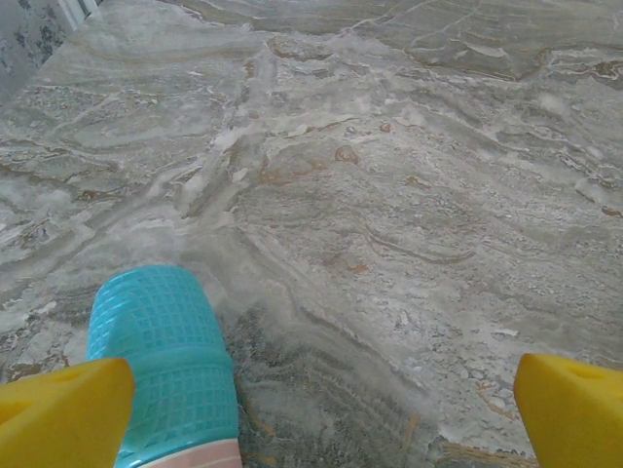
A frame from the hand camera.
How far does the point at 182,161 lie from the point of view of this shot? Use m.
0.22 m.
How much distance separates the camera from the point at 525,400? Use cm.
9 cm.
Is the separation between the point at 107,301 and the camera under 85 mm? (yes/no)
No.
